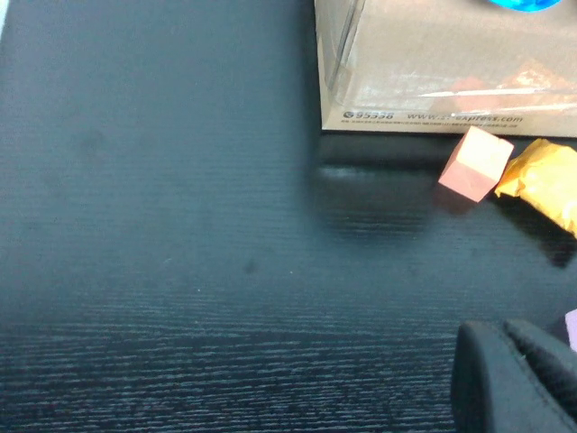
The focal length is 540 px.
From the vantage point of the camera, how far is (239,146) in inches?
17.59

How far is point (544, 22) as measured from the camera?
343mm

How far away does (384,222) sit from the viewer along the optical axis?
1.403ft

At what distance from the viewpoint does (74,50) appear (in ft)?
1.560

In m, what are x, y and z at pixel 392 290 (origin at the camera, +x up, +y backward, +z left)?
(-0.049, -0.402, -0.079)

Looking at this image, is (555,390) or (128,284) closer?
(555,390)

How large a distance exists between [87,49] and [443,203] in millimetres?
330

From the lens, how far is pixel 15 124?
0.436 m

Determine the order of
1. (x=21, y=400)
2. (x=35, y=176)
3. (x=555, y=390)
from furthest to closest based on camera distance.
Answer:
(x=35, y=176) → (x=21, y=400) → (x=555, y=390)

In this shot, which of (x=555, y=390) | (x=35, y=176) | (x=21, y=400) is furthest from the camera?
(x=35, y=176)

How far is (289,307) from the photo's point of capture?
38.9 centimetres

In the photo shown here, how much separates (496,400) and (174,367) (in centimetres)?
30.8

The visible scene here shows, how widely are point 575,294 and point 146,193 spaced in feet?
1.097

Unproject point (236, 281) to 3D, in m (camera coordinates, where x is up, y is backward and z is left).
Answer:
(-0.042, -0.394, 0.035)

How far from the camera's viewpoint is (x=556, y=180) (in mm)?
429

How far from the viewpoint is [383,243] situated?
0.419m

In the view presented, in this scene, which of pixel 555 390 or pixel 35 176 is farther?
pixel 35 176

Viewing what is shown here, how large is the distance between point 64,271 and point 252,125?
18.7cm

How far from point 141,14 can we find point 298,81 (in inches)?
6.22

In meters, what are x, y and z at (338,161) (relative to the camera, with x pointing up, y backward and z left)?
(0.052, -0.450, -0.044)

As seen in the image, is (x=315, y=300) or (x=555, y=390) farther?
(x=315, y=300)

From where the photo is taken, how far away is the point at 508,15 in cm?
33.8
